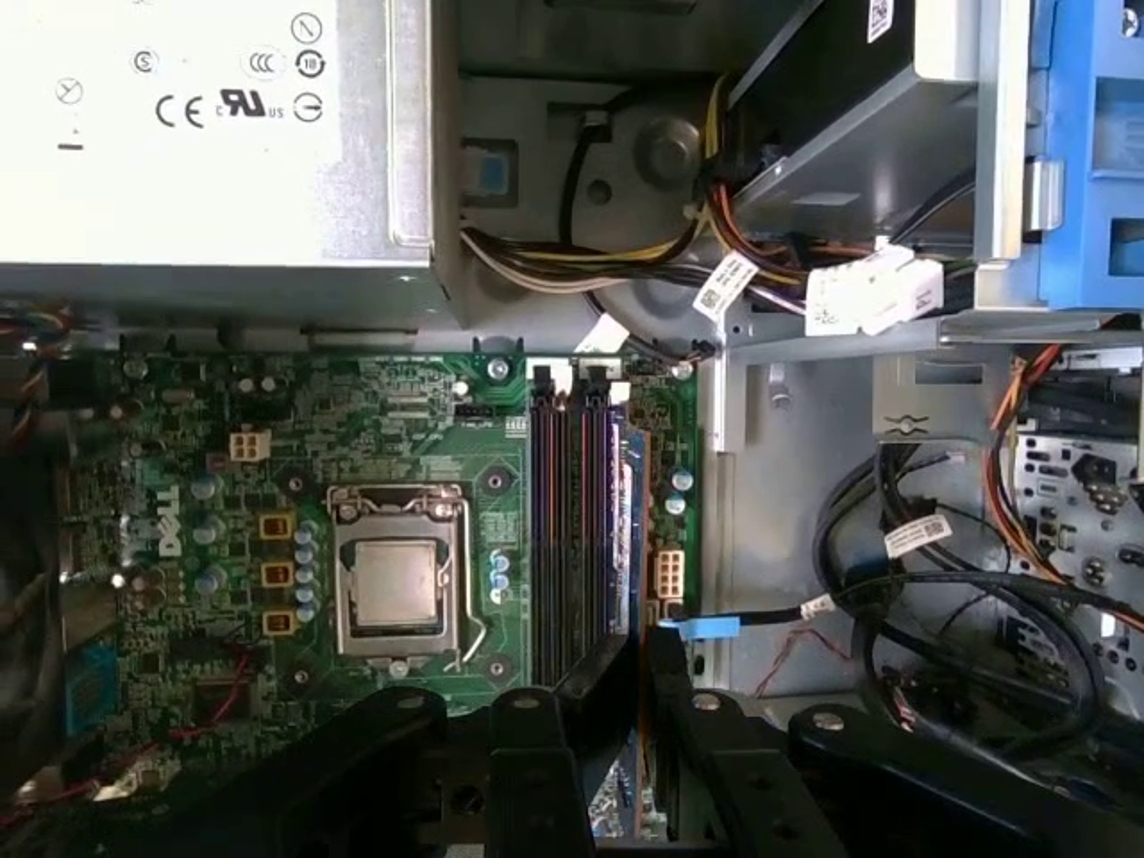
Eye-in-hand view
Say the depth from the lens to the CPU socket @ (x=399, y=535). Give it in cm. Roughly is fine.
27 cm
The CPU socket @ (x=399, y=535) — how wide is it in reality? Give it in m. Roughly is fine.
0.05 m
